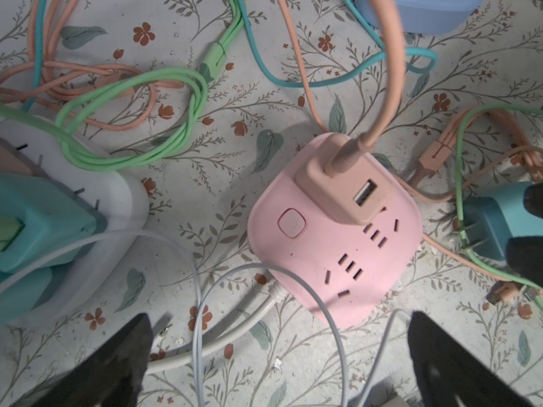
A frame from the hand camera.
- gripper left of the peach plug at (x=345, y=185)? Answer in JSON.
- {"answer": true}
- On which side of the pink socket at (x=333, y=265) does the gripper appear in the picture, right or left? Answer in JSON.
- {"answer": "left"}
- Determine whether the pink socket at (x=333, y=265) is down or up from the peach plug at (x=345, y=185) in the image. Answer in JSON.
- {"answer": "down"}
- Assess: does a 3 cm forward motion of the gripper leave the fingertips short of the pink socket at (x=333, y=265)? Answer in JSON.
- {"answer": true}
